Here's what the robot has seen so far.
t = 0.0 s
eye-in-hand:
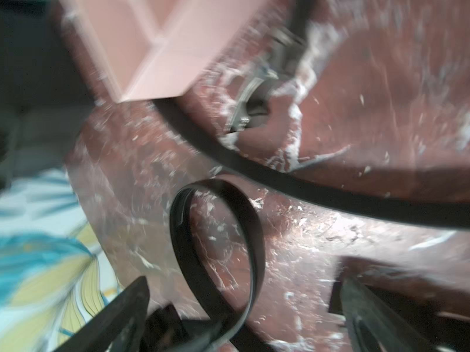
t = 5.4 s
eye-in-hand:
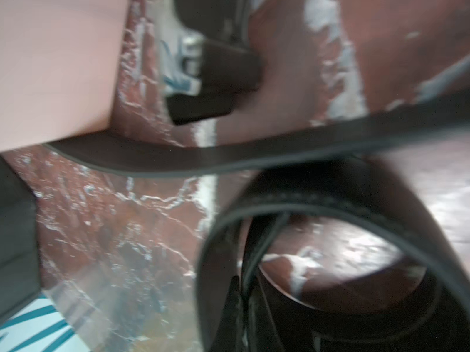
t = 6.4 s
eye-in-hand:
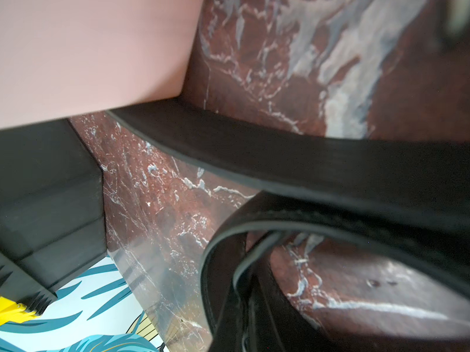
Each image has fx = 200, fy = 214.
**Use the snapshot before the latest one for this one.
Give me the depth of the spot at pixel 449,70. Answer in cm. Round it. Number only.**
6

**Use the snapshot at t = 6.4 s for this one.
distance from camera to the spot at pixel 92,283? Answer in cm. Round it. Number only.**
51

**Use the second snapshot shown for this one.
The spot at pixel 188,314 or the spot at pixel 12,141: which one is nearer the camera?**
spot at pixel 12,141

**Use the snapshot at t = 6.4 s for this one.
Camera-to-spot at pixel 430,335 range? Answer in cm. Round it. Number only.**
7

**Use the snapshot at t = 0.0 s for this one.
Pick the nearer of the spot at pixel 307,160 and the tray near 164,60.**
tray near 164,60

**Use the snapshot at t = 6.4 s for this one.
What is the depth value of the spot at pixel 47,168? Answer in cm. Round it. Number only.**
22

